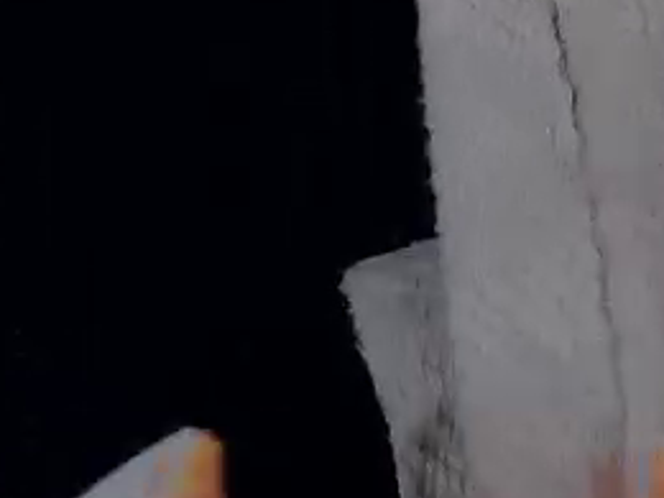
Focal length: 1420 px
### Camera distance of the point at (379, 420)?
174 millimeters from the camera.

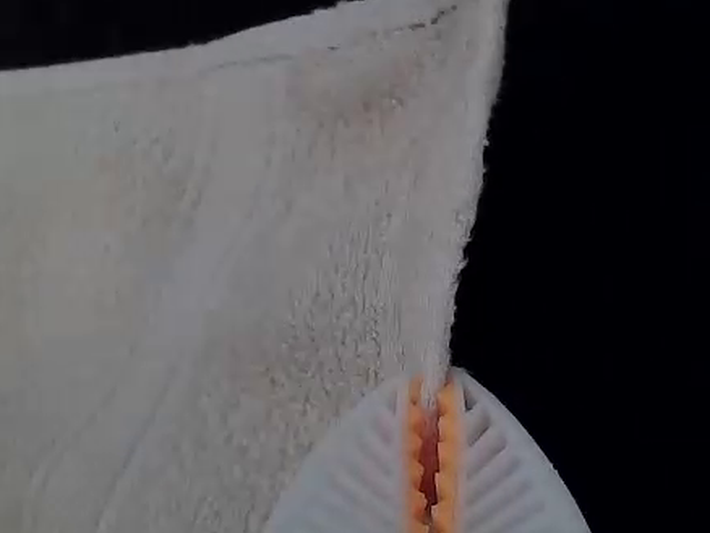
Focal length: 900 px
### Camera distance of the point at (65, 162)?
191 millimeters from the camera.

